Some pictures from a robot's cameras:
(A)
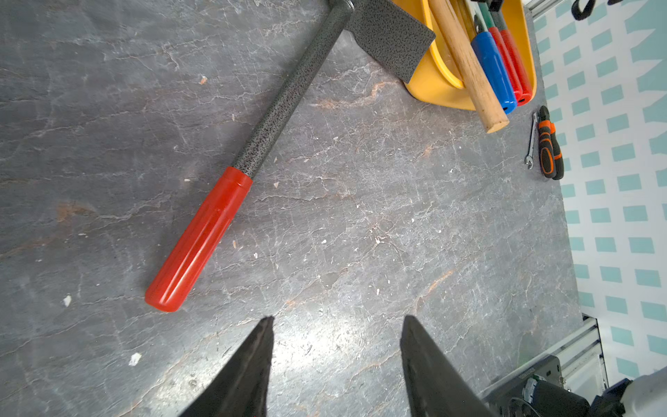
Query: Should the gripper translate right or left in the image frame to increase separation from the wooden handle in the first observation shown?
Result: left
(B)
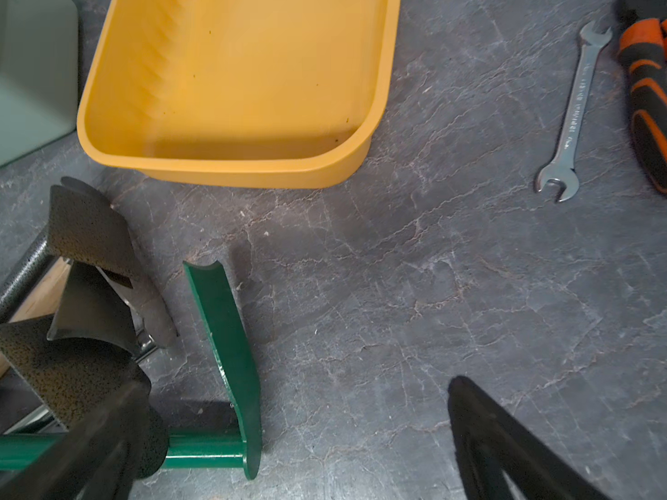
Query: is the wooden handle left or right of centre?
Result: left
